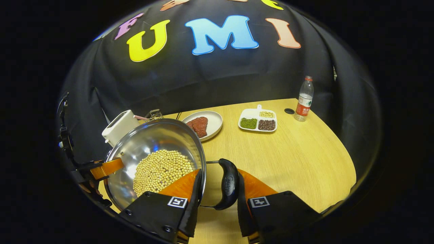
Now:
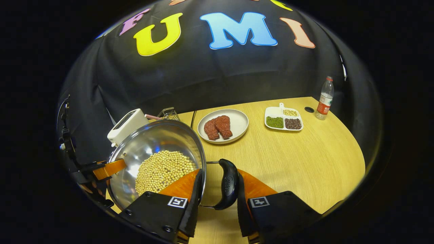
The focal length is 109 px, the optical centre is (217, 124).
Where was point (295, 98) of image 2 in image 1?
[276, 99]
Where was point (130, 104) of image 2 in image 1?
[123, 105]
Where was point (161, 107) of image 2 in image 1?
[149, 108]
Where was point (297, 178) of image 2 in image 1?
[262, 178]
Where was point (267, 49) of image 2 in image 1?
[247, 52]
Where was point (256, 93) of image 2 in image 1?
[236, 95]
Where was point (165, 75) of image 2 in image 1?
[154, 79]
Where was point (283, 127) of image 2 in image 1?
[255, 128]
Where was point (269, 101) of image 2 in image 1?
[249, 103]
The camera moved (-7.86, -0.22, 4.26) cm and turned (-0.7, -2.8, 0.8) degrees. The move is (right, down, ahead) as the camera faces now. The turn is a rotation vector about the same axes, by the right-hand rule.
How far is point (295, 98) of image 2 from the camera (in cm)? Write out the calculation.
Same point in image 1: (276, 99)
Lens distortion: too large to triangulate
Estimated depth: about 52.7 cm
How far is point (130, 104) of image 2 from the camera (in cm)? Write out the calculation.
Same point in image 1: (123, 105)
Lens distortion: too large to triangulate
Estimated depth: about 59.8 cm
